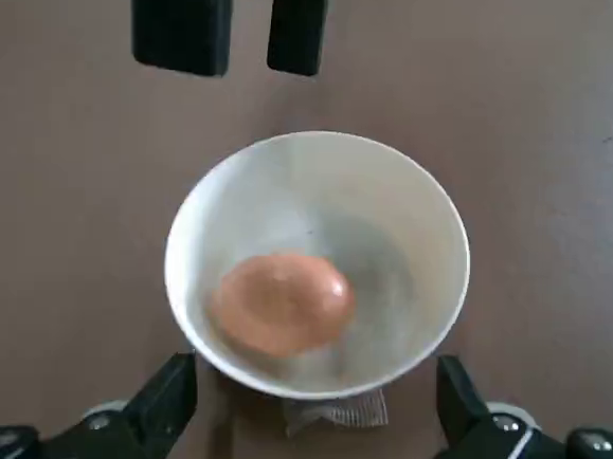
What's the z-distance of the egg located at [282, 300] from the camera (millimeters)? That's 163 mm.
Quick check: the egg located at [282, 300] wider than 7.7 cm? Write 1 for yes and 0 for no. 0
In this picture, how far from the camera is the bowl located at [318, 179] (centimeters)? That's 18.7 cm.
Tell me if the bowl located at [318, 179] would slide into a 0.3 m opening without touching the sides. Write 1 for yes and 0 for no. 1
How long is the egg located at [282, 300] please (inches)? I make the egg located at [282, 300] about 2.4 in.
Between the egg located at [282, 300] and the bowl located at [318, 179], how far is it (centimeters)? That's roughly 5.8 cm.
